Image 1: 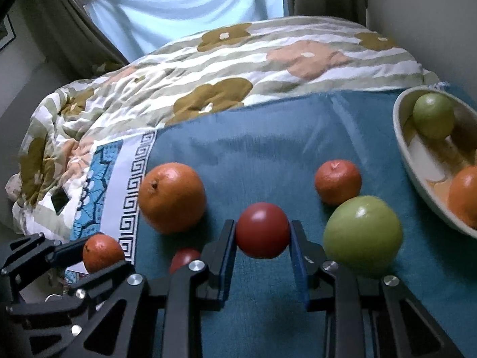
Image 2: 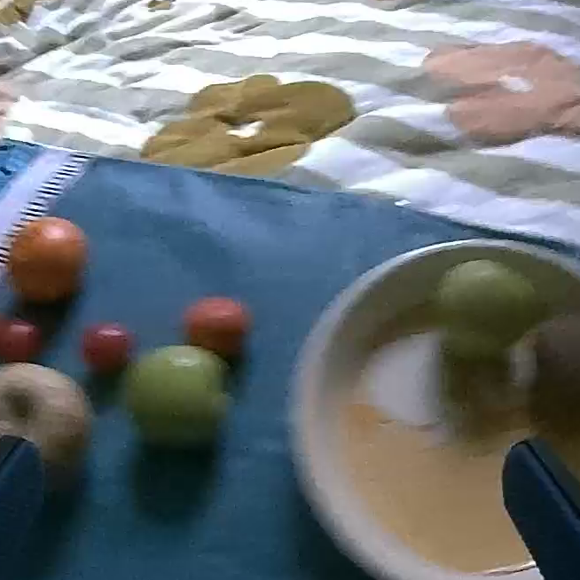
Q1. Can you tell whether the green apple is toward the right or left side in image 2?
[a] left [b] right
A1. [a]

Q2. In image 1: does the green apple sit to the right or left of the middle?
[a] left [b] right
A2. [b]

